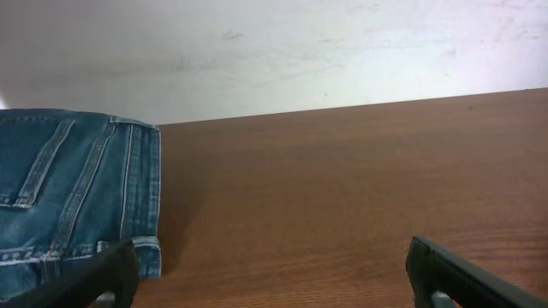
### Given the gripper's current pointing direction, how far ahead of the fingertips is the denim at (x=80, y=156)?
186 mm.

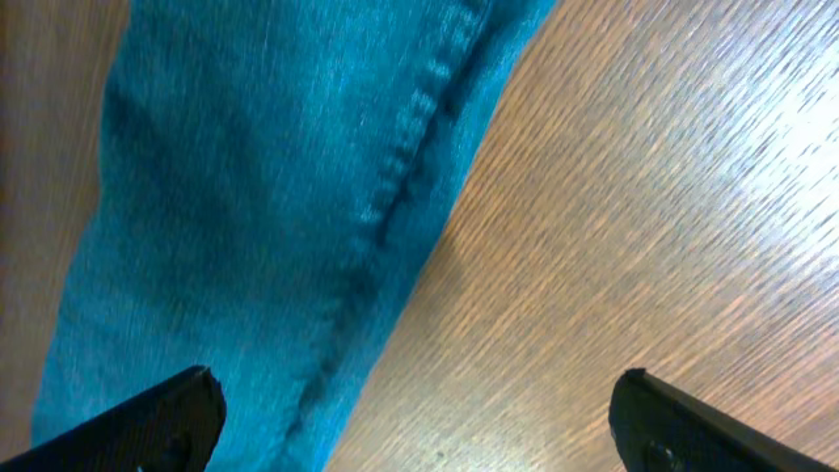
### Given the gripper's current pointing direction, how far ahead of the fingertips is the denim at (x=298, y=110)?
84 mm.

